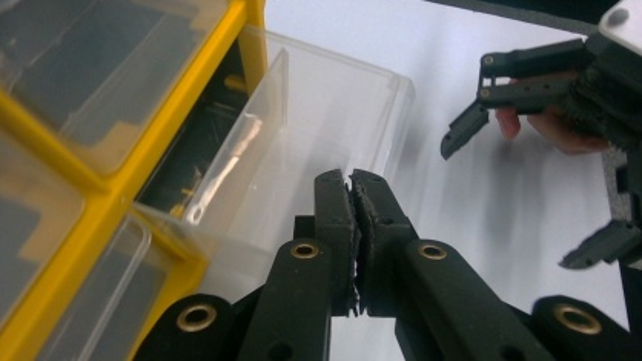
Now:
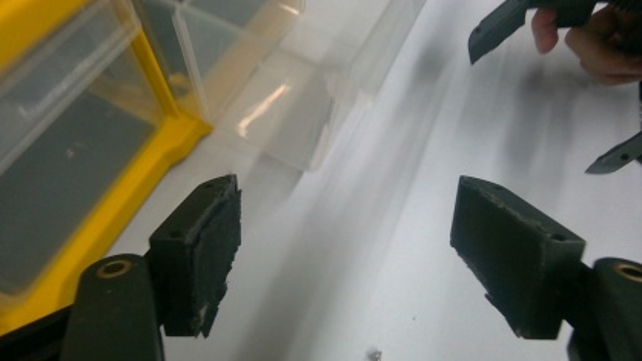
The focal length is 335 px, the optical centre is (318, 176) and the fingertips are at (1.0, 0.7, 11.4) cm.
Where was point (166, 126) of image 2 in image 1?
[174, 268]
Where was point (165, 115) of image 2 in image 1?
[171, 260]
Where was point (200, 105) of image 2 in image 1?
[197, 244]
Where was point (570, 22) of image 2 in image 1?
[529, 111]
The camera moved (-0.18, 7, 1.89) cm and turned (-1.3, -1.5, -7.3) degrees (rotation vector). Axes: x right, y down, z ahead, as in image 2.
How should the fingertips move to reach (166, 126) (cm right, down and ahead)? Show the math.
In image 1: (174, 268)
Lens distortion: small
With the camera's turn undone = (174, 268) rotated by (1.3, 1.5, 7.3) degrees = (175, 241)
Shift in y = 241 − 126 = 115 px
Pixels from centre = 241 − 176 = 65 px
Depth = (focal length × move down − pixels from centre × move ahead) ÷ shift = (335 × 7 − 65 × 1.89) ÷ 115 = (2345 − 122.85) ÷ 115 = 2222.15 ÷ 115 = 19.3 cm
Right of the camera = (x − centre x) × depth ÷ focal length = (166 − 318) × 19.3 ÷ 335 = -8.8 cm
Down from the camera = (y − centre y) × depth ÷ focal length = (126 − 176) × 19.3 ÷ 335 = -2.9 cm
From the fingertips = (right, down, depth) − fingertips = (-8.8, -2.9, 19.3) − (1.0, 0.7, 11.4) = (-9.8, -3.6, 7.9) cm
Between the fingers? no
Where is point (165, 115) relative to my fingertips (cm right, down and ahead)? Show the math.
In image 1: (171, 260)
Lens distortion: small
With the camera's turn undone = (171, 260) rotated by (1.3, 1.5, 7.3) degrees = (173, 233)
Shift in y = 233 − 115 = 118 px
Pixels from centre = 233 − 176 = 57 px
Depth = (focal length × move down − pixels from centre × move ahead) ÷ shift = (335 × 7 − 57 × 1.89) ÷ 118 = (2345 − 107.73) ÷ 118 = 2237.27 ÷ 118 = 19.0 cm
Right of the camera = (x − centre x) × depth ÷ focal length = (165 − 318) × 19.0 ÷ 335 = -8.7 cm
Down from the camera = (y − centre y) × depth ÷ focal length = (115 − 176) × 19.0 ÷ 335 = -3.5 cm
From the fingertips = (right, down, depth) − fingertips = (-8.7, -3.5, 19.0) − (1.0, 0.7, 11.4) = (-9.7, -4.2, 7.6) cm
Between the fingers? no
